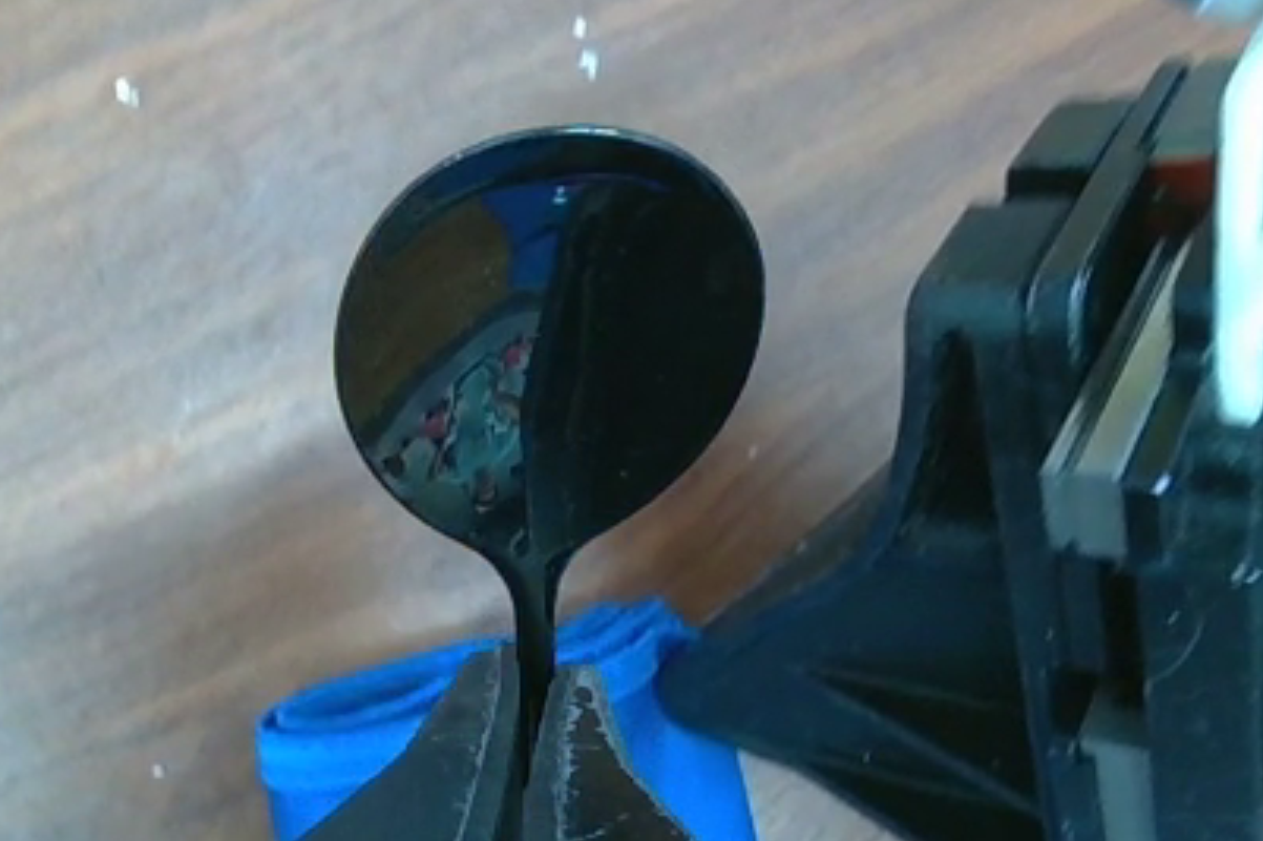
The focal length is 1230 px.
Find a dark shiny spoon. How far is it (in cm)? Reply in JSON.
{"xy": [552, 316], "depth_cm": 11.4}
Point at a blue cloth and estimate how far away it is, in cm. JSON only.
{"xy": [335, 735], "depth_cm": 19.3}
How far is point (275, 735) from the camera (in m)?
0.200
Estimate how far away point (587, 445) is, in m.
0.120
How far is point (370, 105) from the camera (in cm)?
22.0
